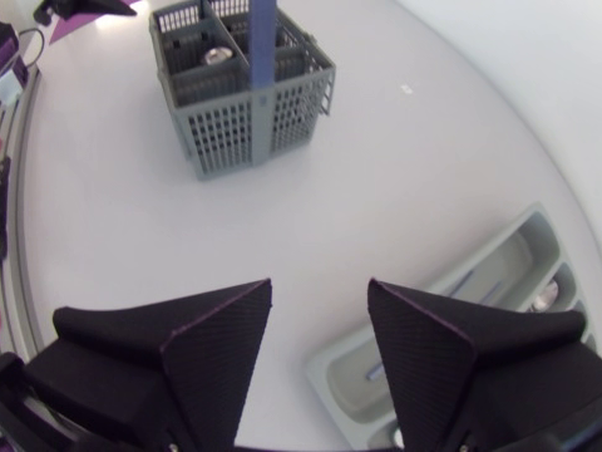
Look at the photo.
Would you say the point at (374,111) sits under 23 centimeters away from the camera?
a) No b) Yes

a

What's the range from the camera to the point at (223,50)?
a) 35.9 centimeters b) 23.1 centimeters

b

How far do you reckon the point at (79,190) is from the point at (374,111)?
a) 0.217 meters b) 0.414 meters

b

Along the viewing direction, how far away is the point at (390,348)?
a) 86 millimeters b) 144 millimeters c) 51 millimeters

a

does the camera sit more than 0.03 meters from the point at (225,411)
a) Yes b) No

a

